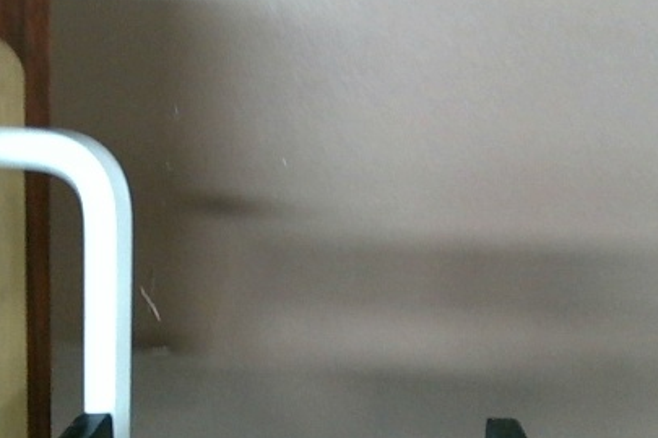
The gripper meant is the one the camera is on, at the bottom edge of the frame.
Measured sideways from the fingers, the position of the white handle at column 73, row 158 is 2 inches left.
In the gripper frame, the vertical correction needed to align with the white handle at column 73, row 158 is 3 inches up.
